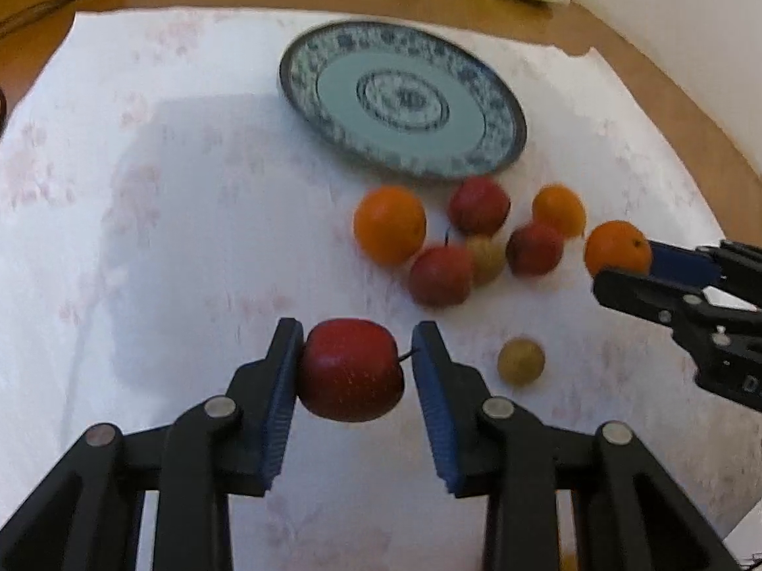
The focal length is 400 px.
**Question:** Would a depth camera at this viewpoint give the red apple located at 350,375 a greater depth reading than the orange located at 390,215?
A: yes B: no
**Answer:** B

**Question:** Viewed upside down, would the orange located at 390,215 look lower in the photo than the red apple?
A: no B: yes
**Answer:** B

